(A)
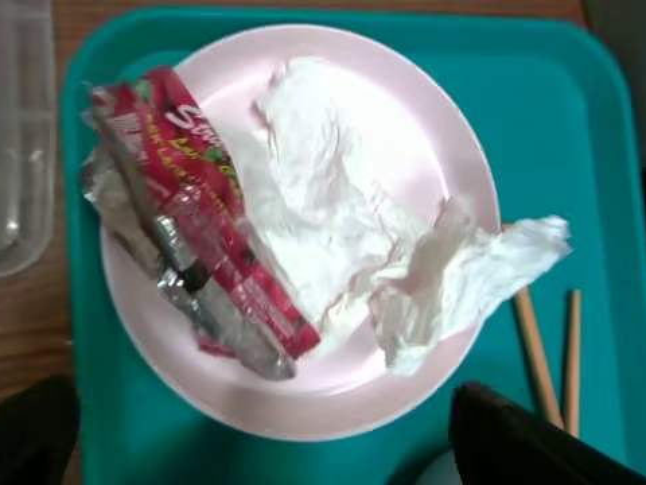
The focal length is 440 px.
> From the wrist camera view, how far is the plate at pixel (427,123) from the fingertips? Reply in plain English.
The plate at pixel (427,123) is 6.8 inches away.
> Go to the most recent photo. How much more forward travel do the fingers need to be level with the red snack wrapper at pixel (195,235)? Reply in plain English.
Roughly 2.4 inches.
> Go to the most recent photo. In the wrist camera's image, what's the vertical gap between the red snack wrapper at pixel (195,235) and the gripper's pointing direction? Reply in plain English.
Around 0.4 inches up, I think.
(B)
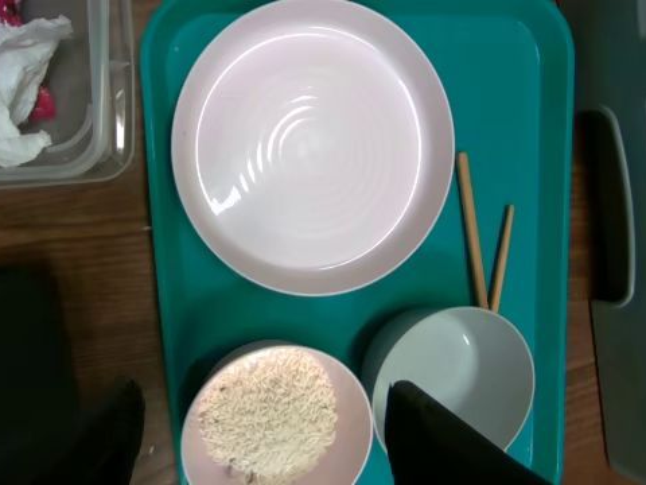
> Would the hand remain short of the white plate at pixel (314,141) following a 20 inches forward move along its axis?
Nope
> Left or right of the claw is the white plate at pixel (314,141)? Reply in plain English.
That's right.
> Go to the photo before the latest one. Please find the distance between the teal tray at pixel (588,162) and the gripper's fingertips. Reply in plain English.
Distance is 10.4 inches.
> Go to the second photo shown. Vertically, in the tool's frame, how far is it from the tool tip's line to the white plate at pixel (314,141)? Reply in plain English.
0.2 inches up in the wrist view.
